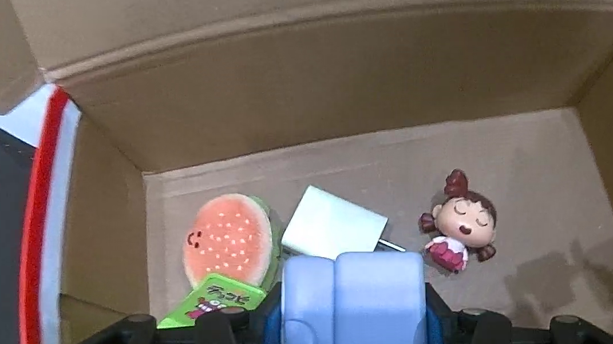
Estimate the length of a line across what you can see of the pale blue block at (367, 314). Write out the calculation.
Physical size ≈ 2.7 cm
Opposite edges: (333, 314), (425, 314)
Size in pixels = 425 - 333 = 92 px
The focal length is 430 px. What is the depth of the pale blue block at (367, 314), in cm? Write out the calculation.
Depth = focal length × physical size / size in pixels = 430 × 2.7 / 92 = 12.6 cm
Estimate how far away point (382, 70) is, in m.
0.195
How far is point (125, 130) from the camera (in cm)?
19.8
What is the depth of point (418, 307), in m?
0.122
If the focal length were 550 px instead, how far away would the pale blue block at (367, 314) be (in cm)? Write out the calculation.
Depth = focal length × physical size / size in pixels = 550 × 2.7 / 92 = 16.1 cm
